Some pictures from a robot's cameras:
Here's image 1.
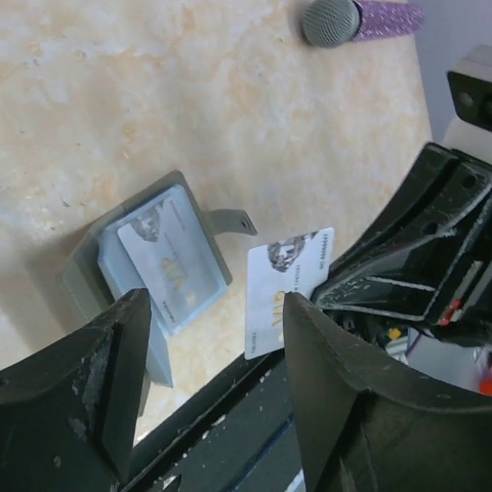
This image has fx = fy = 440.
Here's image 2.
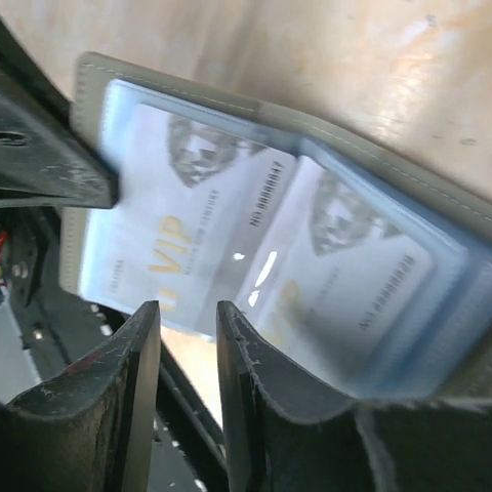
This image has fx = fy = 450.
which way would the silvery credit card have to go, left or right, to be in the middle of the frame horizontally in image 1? right
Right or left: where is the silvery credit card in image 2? right
